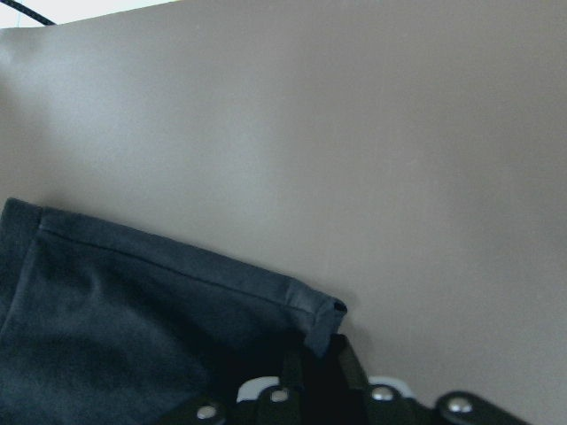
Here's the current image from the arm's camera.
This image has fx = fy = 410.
Can you tell me which is farther away, pixel (363, 228) or pixel (537, 73)? I'd go with pixel (537, 73).
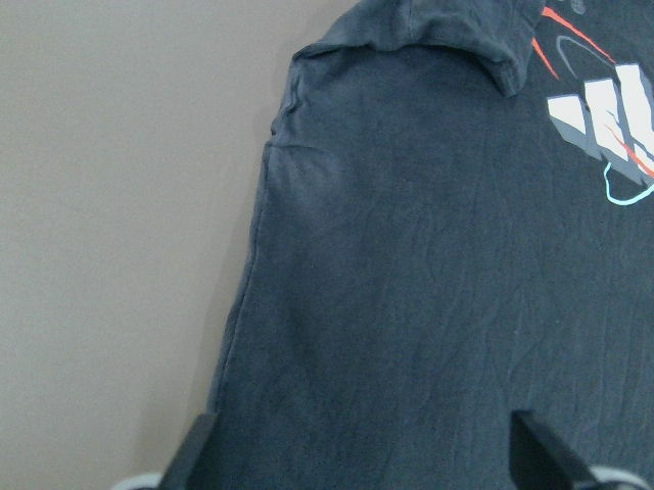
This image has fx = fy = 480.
Can you tell me which is farther away, pixel (84, 349) or the fabric at (429, 305)? I'd go with the fabric at (429, 305).
